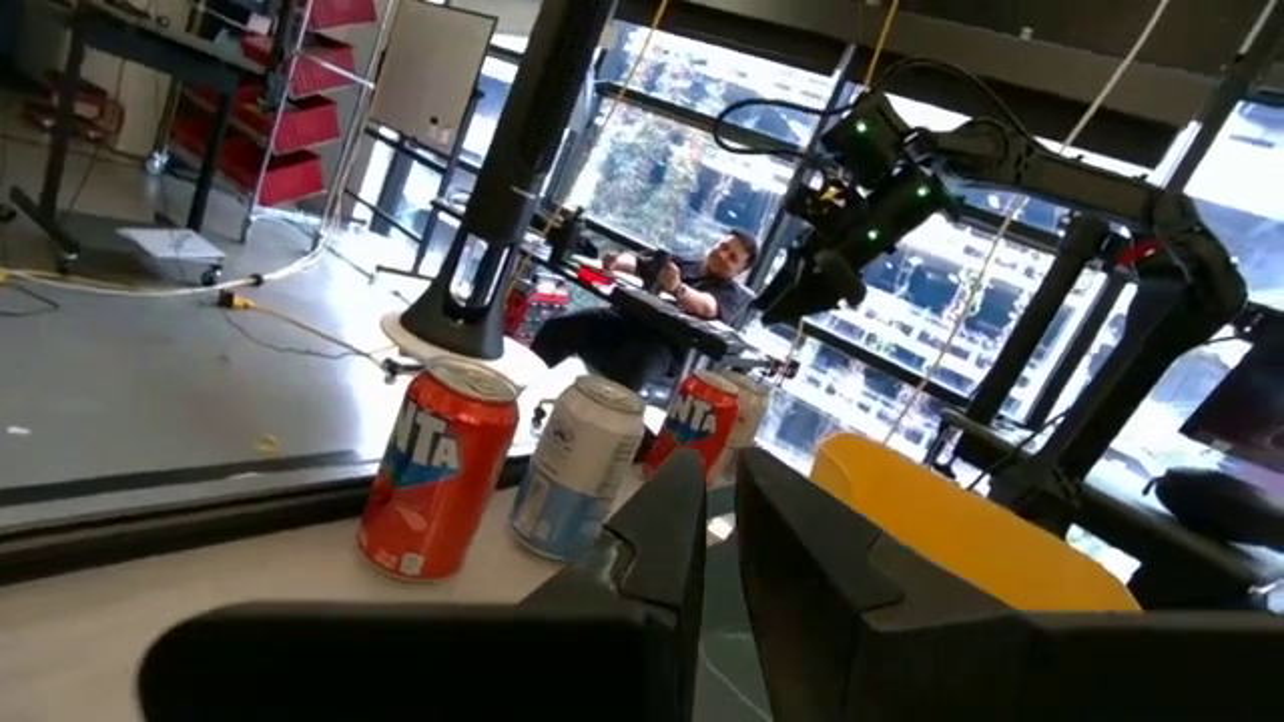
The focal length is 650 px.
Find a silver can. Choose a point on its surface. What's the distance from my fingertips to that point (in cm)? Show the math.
Where the fingertips would meet: at (708, 480), depth ≈ 11.0 cm
Silver can: at (590, 440), depth ≈ 43.3 cm
Ahead = object depth - fingertip depth = 43.3 - 11.0 = 32.3 cm
Right of the fingertips ≈ -4.8 cm
Down from the fingertips ≈ 3.0 cm
Straight-line distance = √(ahead² + right² + down²) = √(32.3² + (-4.8)² + 3.0²) = 32.8 cm
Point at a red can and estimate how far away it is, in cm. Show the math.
Pixel: (456, 422)
Edges: (401, 575), (477, 366)
Size in pixels = √((477 - 401)² + (575 - 366)²) = 222 px
Actual size ≈ 12.8 cm
Distance from the camera = focal length · actual size / size in pixels = 650 · 12.8 / 222 = 37.5 cm
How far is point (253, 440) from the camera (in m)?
2.107
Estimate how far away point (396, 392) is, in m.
2.911
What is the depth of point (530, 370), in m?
1.644
